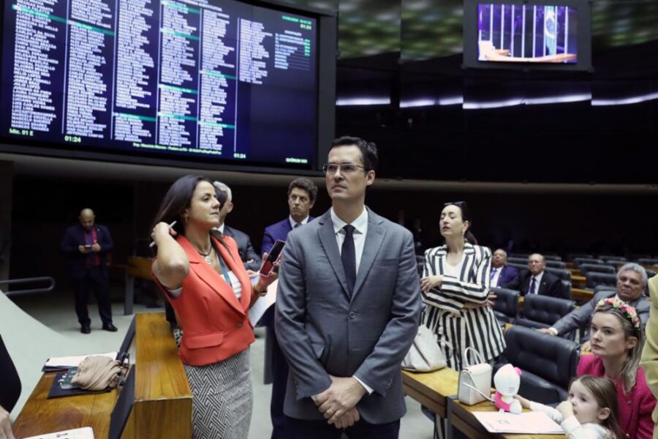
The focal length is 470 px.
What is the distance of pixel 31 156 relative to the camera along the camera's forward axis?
4.95m

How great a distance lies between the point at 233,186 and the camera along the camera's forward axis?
12.2m

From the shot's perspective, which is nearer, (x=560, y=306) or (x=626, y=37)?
(x=560, y=306)

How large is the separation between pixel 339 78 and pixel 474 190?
5614mm

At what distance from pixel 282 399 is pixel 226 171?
406cm

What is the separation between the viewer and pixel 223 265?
6.28 ft

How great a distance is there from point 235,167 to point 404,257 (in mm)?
4832

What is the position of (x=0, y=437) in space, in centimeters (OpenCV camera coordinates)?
(-91, 60, 131)

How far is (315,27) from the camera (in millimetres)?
6641

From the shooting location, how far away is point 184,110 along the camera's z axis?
5746 millimetres

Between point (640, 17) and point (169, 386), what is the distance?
1435 cm

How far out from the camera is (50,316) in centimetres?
687

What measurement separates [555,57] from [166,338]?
11.4m

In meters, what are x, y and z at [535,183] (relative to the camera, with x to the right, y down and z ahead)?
(5.11, -0.90, 11.74)

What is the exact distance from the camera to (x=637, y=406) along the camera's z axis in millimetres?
1772

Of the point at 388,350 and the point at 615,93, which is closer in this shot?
the point at 388,350

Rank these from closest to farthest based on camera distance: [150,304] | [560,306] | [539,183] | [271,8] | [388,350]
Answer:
1. [388,350]
2. [560,306]
3. [271,8]
4. [150,304]
5. [539,183]

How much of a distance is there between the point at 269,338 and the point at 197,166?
8.96 feet

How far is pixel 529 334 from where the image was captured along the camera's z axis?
2.86 metres

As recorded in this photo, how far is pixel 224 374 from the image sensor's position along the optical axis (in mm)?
1712

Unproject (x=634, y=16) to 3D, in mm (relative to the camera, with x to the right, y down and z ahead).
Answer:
(7533, -5007, 11703)

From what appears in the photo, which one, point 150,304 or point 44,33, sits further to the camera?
point 150,304

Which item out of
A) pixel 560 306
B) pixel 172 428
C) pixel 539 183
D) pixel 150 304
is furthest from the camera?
pixel 539 183
